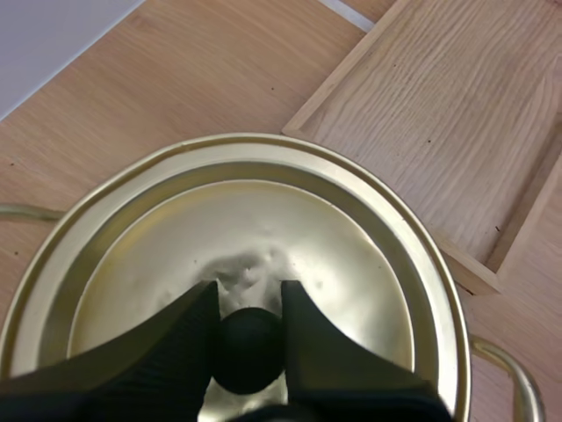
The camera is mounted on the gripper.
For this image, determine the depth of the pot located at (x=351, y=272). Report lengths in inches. Looks like 5.6in.
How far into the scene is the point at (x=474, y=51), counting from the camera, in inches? Looks like 10.3in.
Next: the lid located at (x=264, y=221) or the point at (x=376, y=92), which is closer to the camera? The lid located at (x=264, y=221).
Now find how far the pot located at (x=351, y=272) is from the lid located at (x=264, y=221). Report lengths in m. About 0.042m.
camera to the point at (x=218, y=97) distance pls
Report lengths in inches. 9.2in.
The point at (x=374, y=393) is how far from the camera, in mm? Roughly 50mm.
